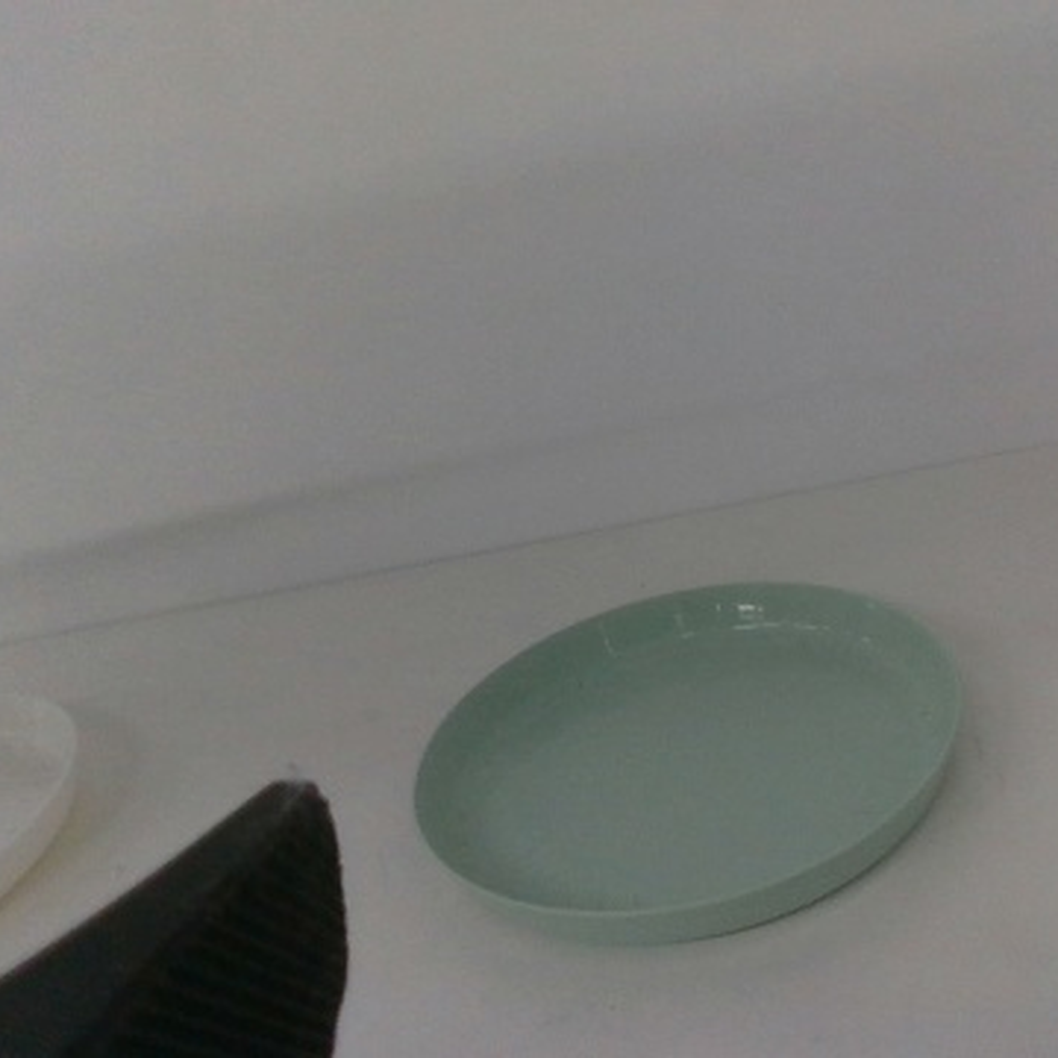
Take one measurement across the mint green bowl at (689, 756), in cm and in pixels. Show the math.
True size ≈ 18.1 cm
Edge pixels: (425, 838), (960, 692)
Apparent size = √((960 − 425)² + (838 − 692)²) = 555 px
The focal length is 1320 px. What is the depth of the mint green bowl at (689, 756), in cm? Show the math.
Depth = focal length × true size ÷ apparent size = 1320 × 18.1 ÷ 555 = 43.0 cm
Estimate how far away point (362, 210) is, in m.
0.587
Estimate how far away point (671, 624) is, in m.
0.525
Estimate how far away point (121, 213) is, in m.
0.590
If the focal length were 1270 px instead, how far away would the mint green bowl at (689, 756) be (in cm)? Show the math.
Depth = focal length × true size ÷ apparent size = 1270 × 18.1 ÷ 555 = 41.4 cm
